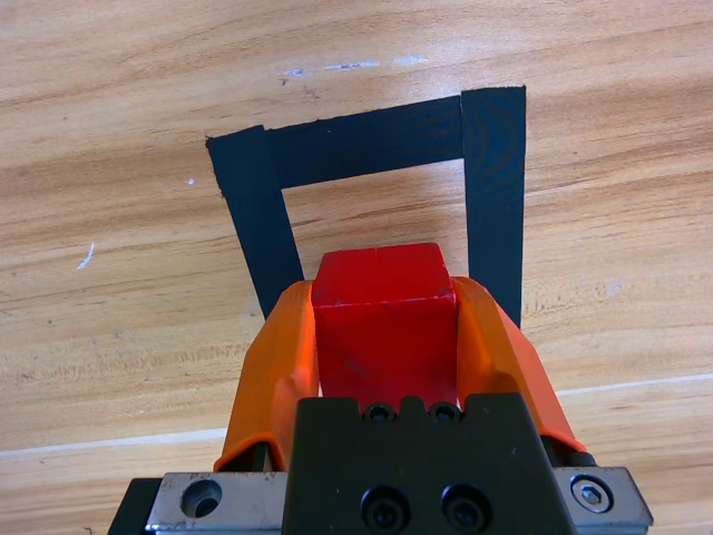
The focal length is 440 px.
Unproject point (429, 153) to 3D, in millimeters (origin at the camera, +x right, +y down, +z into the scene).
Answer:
(24, -39, 144)

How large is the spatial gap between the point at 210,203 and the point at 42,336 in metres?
0.100

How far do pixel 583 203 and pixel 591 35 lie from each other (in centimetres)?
5.3

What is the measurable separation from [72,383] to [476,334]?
182 mm

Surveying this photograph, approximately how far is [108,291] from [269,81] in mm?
104

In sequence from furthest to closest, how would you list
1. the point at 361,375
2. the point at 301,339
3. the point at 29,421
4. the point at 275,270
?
the point at 29,421, the point at 275,270, the point at 361,375, the point at 301,339

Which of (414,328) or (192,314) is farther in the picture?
(192,314)

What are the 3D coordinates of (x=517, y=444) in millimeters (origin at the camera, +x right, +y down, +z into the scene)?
(26, 28, 71)

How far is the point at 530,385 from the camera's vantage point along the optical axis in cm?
9.4

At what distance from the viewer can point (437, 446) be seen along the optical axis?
7.1 centimetres

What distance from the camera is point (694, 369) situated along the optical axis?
0.613 ft

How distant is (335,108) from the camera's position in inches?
5.42

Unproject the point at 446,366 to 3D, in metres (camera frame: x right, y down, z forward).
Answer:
(0.027, 0.028, 0.130)

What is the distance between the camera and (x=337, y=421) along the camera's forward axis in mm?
76

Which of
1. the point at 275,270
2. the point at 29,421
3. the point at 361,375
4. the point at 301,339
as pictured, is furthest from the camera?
the point at 29,421

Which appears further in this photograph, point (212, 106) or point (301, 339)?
point (212, 106)

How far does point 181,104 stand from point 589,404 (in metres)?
0.206

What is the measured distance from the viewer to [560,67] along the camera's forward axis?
131 millimetres

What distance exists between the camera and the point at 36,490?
231 millimetres

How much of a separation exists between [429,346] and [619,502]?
0.204ft

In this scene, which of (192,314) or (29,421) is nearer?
(192,314)

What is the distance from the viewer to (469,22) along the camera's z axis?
0.412 ft

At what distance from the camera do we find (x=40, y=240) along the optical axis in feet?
0.528
